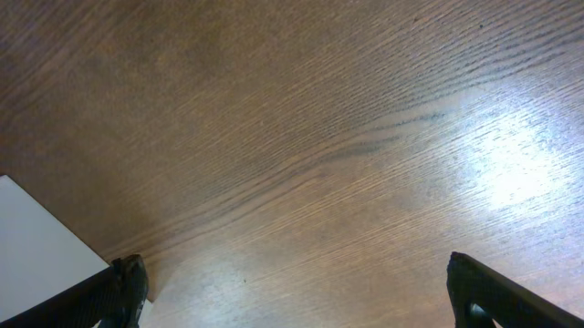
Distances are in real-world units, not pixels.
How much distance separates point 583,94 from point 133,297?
0.921ft

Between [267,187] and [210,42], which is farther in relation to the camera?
[267,187]

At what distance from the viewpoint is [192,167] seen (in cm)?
24.5

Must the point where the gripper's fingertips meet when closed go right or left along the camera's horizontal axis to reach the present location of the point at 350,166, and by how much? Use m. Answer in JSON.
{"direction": "right", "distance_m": 0.049}

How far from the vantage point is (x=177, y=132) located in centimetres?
23.2

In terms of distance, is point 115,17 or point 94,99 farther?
point 94,99

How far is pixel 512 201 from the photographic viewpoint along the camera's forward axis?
0.237m

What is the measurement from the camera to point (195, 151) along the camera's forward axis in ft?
0.783

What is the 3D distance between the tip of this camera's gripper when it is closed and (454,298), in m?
0.052

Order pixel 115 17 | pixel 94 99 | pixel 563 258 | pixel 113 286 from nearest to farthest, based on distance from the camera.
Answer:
pixel 113 286 < pixel 115 17 < pixel 94 99 < pixel 563 258

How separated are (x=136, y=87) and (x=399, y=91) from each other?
0.191 meters

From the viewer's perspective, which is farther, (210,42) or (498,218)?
(498,218)

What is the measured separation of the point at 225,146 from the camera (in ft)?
0.769

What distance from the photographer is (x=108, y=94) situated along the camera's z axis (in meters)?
0.223

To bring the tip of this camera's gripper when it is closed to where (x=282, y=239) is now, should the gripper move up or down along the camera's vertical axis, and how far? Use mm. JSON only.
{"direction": "down", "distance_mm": 35}

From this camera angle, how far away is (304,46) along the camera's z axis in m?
0.197

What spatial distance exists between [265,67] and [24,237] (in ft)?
0.823

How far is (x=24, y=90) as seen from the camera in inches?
8.93

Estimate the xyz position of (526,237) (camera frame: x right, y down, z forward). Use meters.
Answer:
(0.203, 0.064, 0.252)

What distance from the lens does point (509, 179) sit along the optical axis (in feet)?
0.751

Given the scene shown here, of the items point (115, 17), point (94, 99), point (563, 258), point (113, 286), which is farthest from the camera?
point (563, 258)

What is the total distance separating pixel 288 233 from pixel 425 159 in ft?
0.430

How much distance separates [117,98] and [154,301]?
8.96 inches

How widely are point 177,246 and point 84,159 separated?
113 mm

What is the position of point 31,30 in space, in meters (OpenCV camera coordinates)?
(-0.181, -0.093, 0.206)

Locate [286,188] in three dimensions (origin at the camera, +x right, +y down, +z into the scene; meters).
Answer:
(-0.003, 0.021, 0.247)

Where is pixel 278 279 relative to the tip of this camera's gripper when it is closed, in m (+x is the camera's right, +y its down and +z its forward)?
(-0.010, 0.082, 0.201)
